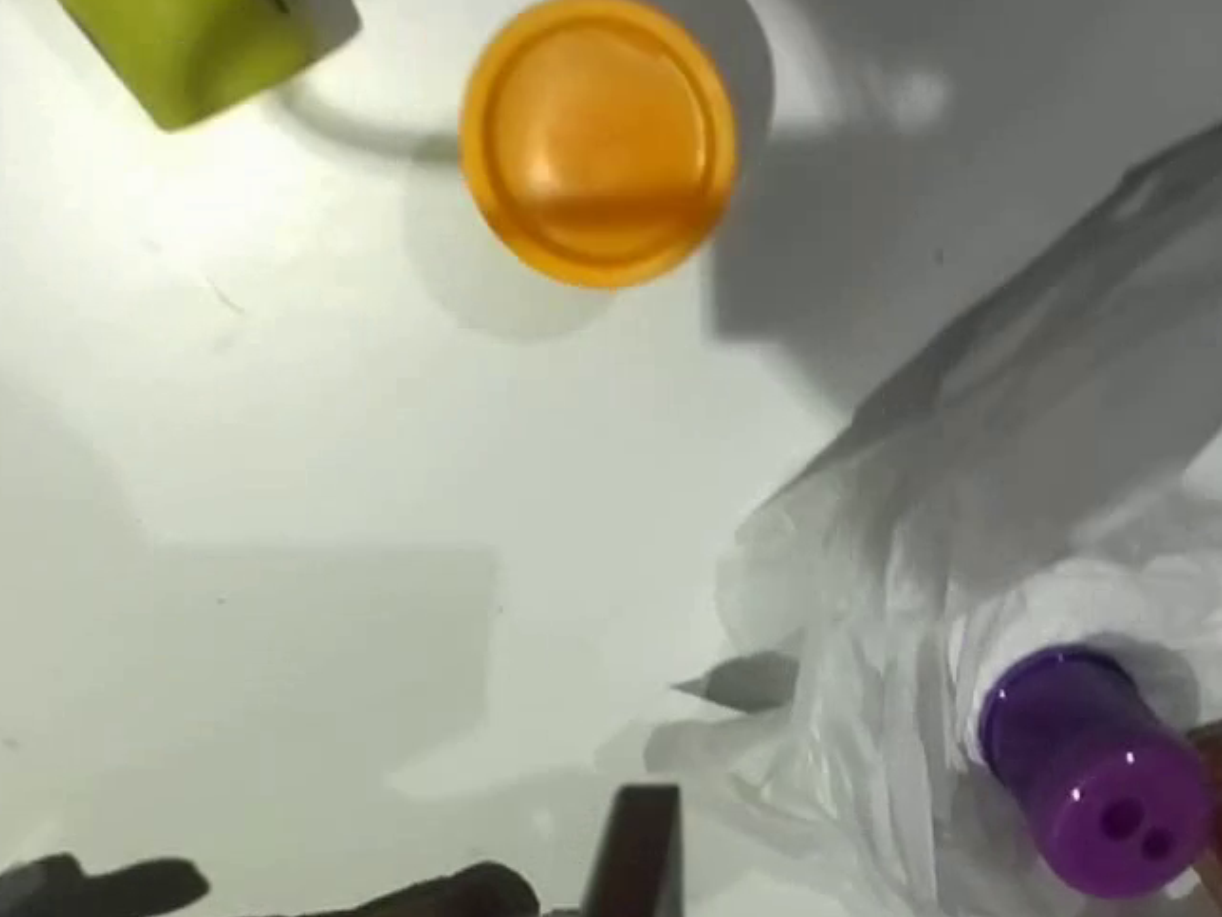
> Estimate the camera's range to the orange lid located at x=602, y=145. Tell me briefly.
It's 257 mm away.
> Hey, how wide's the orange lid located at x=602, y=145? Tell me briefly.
Best guess: 50 mm.
